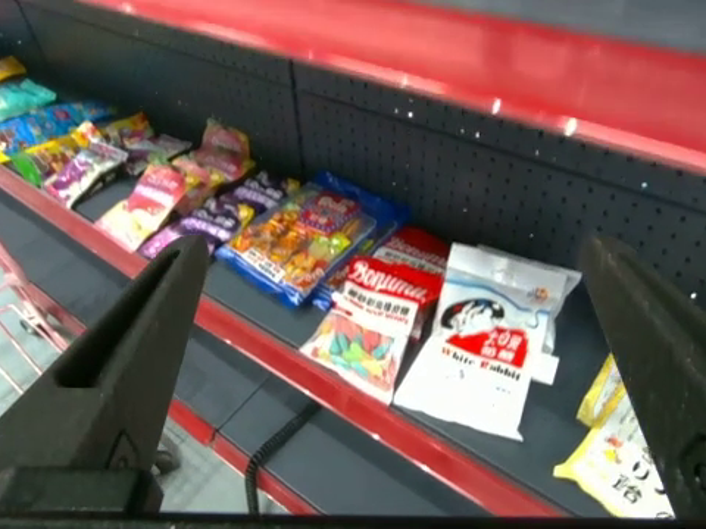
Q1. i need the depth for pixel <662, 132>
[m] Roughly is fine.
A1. 0.20 m.

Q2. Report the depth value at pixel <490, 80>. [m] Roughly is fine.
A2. 0.23 m.

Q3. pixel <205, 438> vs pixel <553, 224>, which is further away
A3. Pixel <205, 438>.

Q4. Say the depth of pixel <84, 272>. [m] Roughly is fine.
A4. 1.28 m.

